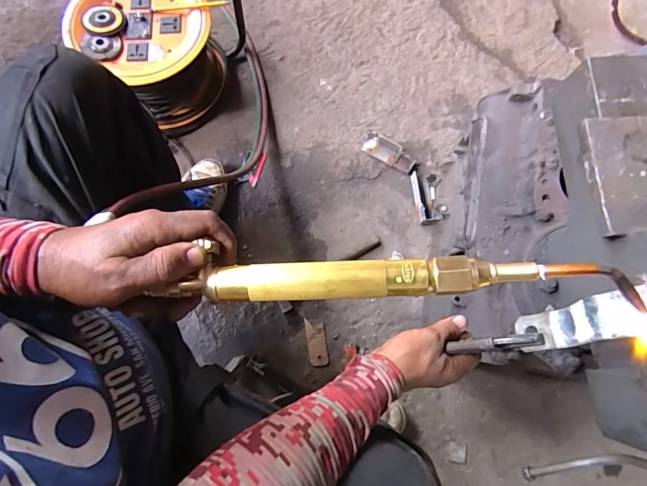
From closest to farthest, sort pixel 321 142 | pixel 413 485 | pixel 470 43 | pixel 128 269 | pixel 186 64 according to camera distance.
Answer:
1. pixel 128 269
2. pixel 413 485
3. pixel 186 64
4. pixel 321 142
5. pixel 470 43

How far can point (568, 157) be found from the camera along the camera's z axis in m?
0.498

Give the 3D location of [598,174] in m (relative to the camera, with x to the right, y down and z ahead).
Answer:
(0.282, -0.070, 0.428)

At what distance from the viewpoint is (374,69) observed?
1032mm

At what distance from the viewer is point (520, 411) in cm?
83.0

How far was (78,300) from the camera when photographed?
0.272m

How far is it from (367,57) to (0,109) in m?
0.840

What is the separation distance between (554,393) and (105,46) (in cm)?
115.7

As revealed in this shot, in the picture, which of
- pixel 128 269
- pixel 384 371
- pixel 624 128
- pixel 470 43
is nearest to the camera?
pixel 128 269

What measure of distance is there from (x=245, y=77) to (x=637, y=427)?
3.282 ft

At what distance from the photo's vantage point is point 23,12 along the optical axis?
1.072m

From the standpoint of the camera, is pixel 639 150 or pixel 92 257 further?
pixel 639 150

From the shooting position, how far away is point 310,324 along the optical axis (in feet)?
2.801

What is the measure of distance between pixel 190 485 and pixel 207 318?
0.568 meters

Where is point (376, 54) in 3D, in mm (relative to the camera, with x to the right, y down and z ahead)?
(133, -483, 1050)

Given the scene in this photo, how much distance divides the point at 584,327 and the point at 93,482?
379 millimetres

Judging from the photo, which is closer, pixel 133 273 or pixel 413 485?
pixel 133 273

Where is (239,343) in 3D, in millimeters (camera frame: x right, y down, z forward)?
(-179, 214, 838)

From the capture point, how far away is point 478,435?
81.0 centimetres

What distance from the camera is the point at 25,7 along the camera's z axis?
1.080 meters

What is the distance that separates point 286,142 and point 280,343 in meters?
0.471

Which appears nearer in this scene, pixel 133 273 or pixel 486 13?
pixel 133 273

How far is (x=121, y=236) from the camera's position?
272mm
